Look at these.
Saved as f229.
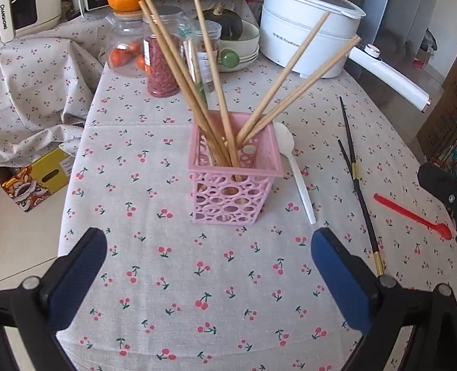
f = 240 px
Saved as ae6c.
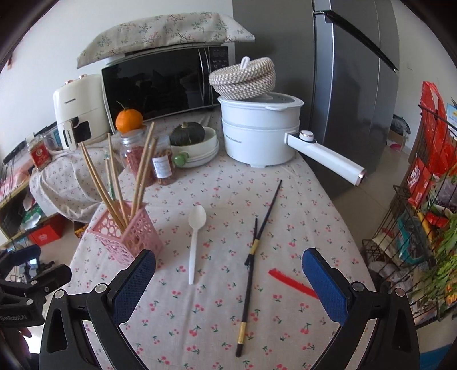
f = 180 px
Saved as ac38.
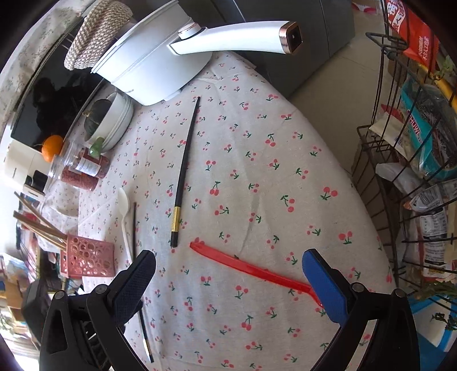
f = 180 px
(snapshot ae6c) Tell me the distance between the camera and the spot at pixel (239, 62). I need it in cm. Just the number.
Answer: 56.5
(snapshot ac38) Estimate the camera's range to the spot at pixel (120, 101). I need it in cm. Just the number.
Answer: 30.9
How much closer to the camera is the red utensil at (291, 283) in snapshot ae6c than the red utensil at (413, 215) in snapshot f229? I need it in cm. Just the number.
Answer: 6.7
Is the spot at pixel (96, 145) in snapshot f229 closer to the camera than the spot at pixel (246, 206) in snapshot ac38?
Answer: No.
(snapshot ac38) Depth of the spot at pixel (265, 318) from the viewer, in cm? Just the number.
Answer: 14.0
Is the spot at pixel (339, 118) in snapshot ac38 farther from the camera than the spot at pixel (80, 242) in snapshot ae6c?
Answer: Yes.
